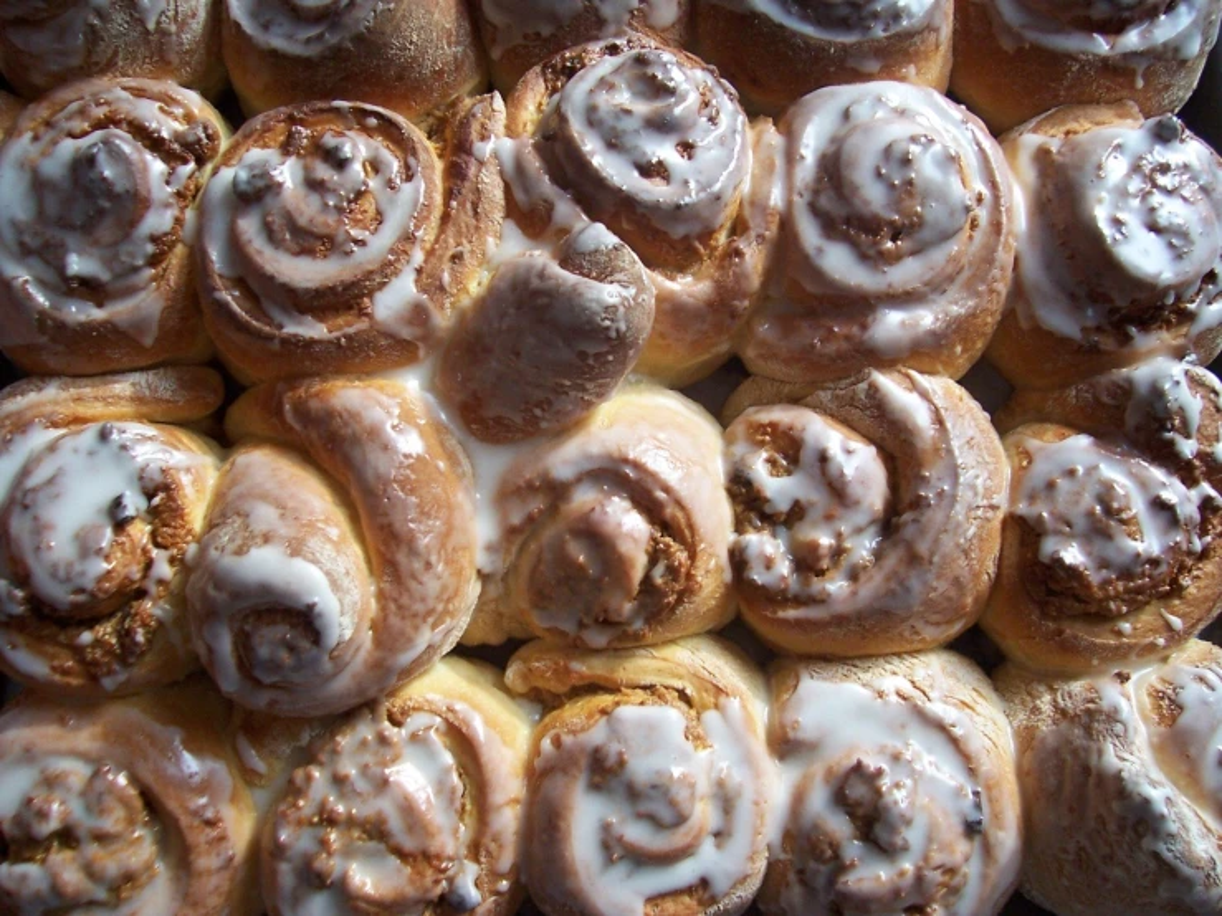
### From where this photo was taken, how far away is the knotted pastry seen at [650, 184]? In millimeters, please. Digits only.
443

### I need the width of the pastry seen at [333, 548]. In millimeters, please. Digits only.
71

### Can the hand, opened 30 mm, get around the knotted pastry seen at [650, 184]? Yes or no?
No.

